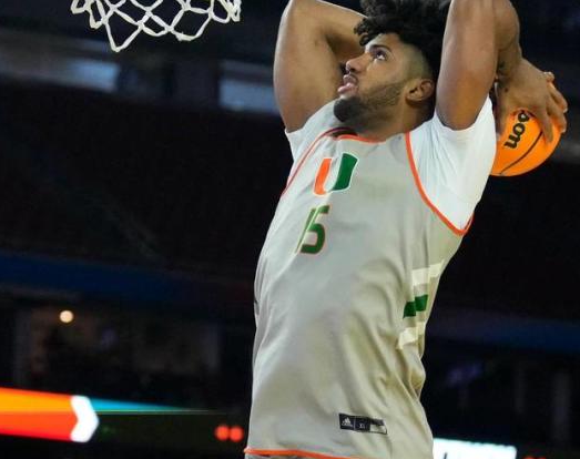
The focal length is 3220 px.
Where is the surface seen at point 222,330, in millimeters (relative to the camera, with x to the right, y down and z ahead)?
(-444, 665, 21110)

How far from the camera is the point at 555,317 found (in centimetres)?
2186

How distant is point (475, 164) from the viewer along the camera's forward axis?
606 cm

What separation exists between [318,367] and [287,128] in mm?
1122

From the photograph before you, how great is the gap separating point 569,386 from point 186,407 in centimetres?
331

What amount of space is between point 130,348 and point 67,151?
149 inches

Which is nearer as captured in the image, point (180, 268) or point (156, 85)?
point (180, 268)

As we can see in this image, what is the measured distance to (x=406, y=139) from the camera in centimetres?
613

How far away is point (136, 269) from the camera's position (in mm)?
20996

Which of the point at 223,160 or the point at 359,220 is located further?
the point at 223,160

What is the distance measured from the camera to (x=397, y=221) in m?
5.96

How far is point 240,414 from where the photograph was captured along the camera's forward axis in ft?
64.2

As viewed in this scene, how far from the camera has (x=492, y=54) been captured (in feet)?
19.5

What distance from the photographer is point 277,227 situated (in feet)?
20.3

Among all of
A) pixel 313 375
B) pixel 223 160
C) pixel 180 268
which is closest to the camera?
pixel 313 375

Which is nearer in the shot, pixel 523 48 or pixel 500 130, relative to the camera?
pixel 500 130

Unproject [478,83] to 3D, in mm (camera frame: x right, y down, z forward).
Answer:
(347, -269, 5933)

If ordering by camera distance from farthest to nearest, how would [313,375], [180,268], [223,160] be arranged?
1. [223,160]
2. [180,268]
3. [313,375]

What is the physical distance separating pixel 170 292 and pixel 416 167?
1511 centimetres

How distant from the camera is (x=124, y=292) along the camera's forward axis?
20857mm

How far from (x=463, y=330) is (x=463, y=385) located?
366 mm

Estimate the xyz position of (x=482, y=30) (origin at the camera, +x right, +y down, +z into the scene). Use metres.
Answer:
(0.35, -0.37, 5.91)

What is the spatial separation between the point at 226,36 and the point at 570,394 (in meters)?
7.52
